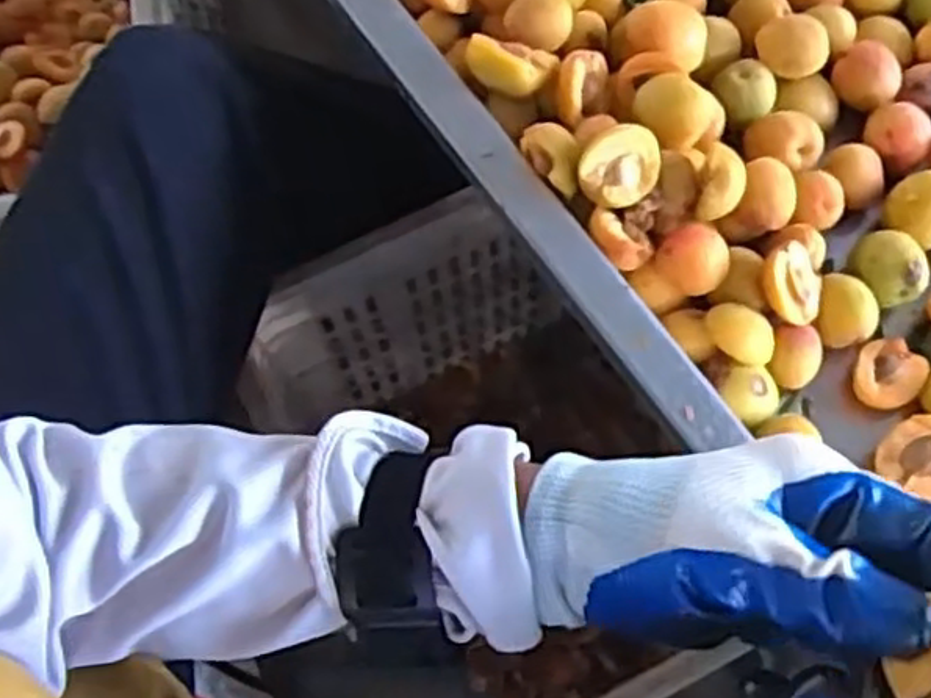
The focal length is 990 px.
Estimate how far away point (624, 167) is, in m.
0.487
